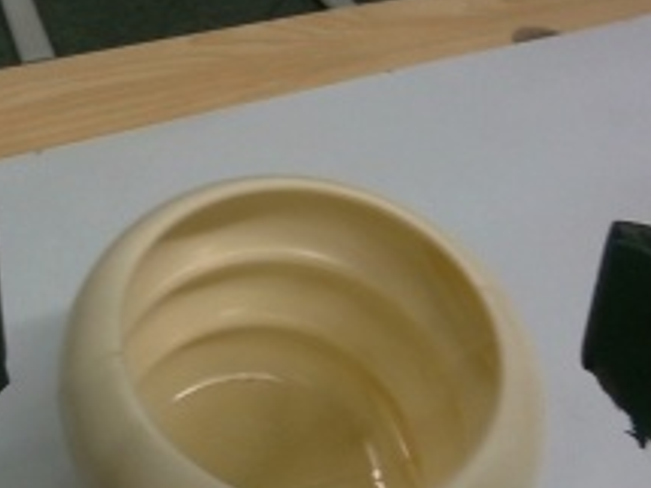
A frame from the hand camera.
Which of the two, the spot at pixel (404, 474) or the spot at pixel (204, 37), is further from the camera?
[a] the spot at pixel (404, 474)
[b] the spot at pixel (204, 37)
Answer: b
How much deeper does the spot at pixel (540, 40) sit in the image than the spot at pixel (558, 280)?
[a] 37.6 cm
[b] 19.1 cm
[c] 26.8 cm
[d] 13.6 cm
Answer: d
Please verify whether the lens is less than 10 cm from the cream ribbed cup seen at (304, 374).
[a] Yes
[b] No
Answer: b
I want to know how far the spot at pixel (407, 125) is from the camera.
[a] 64.2 cm
[b] 35.0 cm
Answer: b
